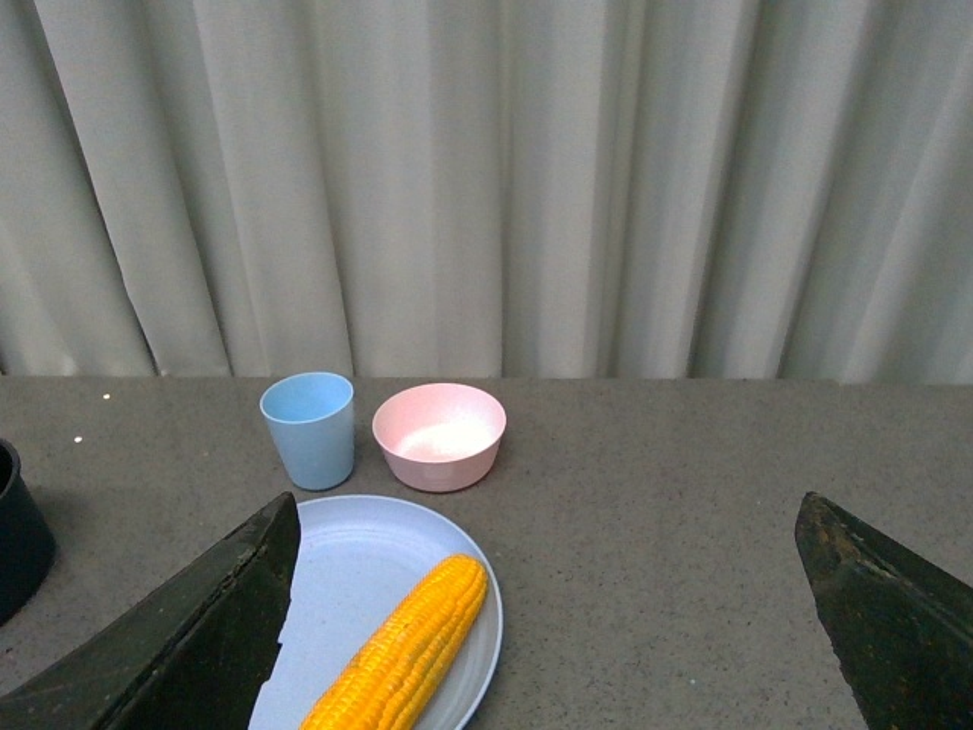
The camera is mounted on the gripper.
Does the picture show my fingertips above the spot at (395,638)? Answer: Yes.
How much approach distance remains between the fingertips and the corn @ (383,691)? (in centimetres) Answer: 11.8 centimetres.
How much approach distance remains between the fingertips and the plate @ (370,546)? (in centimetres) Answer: 26.4 centimetres.
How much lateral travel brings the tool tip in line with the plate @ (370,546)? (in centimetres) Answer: 10.0 centimetres left.
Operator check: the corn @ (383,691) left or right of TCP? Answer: Left.
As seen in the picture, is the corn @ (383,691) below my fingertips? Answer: Yes.
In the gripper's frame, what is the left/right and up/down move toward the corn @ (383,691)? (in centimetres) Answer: 6.4 centimetres left, 24.0 centimetres down.
